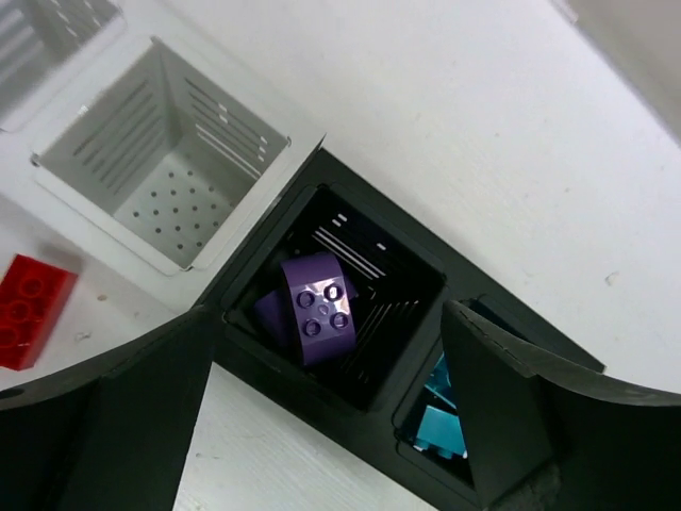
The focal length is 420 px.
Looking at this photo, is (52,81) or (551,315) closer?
(52,81)

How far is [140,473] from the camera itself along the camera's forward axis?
95 millimetres

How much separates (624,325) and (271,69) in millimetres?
387

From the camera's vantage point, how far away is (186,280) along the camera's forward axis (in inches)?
6.85

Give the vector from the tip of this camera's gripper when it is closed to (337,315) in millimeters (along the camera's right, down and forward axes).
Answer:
(3, 12, 83)

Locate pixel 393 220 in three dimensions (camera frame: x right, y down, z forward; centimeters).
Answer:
(2.4, -1.8, 20.1)

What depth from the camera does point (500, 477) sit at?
0.094m

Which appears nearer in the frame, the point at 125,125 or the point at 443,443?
the point at 125,125

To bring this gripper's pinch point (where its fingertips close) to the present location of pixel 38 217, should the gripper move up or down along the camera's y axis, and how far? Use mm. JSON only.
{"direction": "up", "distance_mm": 35}

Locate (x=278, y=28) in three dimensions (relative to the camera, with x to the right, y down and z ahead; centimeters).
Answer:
(-5.3, -18.9, 34.2)

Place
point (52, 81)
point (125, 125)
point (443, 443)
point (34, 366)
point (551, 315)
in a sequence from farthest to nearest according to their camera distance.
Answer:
point (551, 315) > point (34, 366) > point (443, 443) > point (125, 125) > point (52, 81)

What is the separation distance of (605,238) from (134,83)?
0.407 meters

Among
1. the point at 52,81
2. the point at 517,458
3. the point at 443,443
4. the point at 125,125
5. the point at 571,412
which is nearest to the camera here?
the point at 571,412

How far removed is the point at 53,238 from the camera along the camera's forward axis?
278mm

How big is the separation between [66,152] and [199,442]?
0.200 metres

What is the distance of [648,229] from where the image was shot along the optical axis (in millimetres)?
412

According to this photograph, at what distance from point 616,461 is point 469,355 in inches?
2.32

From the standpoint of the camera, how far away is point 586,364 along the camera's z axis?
217 millimetres

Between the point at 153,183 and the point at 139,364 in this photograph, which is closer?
the point at 139,364

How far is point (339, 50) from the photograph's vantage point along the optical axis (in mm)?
354

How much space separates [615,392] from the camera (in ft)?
0.225

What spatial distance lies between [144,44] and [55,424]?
0.563 ft

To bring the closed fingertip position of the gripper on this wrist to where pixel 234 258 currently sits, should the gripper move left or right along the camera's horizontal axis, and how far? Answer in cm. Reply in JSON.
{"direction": "left", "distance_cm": 4.1}

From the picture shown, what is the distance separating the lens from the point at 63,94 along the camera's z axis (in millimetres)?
172

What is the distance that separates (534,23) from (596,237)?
0.220 m

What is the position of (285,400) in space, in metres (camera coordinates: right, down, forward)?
(-0.024, 0.060, 0.177)

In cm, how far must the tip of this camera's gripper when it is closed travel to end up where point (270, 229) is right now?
5.5
